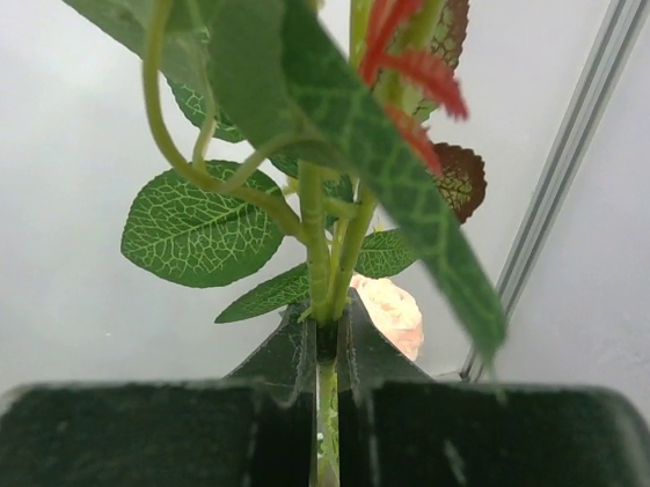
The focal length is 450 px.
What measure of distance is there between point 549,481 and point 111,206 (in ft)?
1.72

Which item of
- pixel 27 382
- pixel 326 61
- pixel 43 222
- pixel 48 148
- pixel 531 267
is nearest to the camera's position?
pixel 326 61

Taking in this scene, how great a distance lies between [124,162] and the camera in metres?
0.47

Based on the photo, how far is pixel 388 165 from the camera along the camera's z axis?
0.07 metres

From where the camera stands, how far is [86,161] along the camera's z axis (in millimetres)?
458

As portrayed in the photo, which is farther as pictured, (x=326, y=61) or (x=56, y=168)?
(x=56, y=168)

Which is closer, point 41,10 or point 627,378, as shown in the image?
point 41,10

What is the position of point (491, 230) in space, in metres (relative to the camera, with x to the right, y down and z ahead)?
(0.246, -0.019, 0.661)

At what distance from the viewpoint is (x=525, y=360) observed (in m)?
0.71

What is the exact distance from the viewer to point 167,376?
65.4cm

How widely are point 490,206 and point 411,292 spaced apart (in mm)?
176

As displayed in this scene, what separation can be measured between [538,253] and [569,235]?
0.07 m

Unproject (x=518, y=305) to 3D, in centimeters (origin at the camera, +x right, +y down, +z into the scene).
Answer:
(30.9, 10.0, 71.6)

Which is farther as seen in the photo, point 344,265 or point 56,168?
point 56,168

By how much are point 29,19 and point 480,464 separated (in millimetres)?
487

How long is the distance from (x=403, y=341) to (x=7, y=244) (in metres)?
0.43

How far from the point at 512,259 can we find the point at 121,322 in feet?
1.85

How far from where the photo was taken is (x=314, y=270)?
0.356 feet

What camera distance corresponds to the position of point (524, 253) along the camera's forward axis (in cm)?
67.4

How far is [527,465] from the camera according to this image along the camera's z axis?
0.099 ft

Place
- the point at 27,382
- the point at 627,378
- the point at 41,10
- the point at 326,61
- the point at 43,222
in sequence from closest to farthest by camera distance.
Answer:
the point at 326,61 < the point at 41,10 < the point at 43,222 < the point at 627,378 < the point at 27,382

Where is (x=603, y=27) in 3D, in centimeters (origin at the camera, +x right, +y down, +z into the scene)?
(32.2, -25.1, 50.6)

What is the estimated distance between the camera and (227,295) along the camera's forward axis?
1.972 ft
